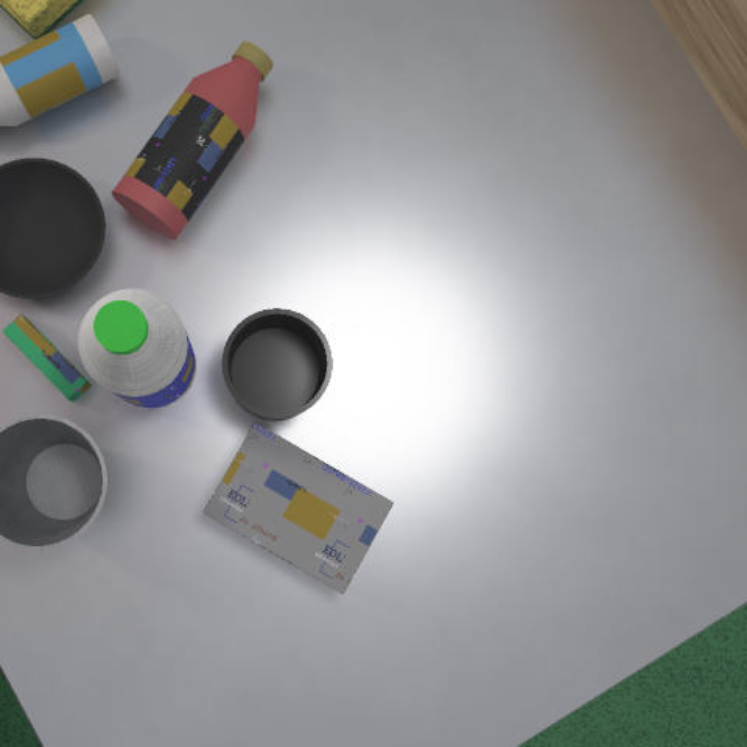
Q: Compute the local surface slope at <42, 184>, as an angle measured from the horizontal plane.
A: 43 degrees
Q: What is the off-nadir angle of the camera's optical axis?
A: 11 degrees
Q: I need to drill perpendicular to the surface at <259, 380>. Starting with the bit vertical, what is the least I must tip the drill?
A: 0 degrees
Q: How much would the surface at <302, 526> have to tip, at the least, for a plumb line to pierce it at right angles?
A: 0 degrees
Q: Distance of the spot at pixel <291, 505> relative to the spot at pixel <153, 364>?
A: 6.8 in
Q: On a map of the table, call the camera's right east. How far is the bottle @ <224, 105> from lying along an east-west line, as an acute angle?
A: 57 degrees
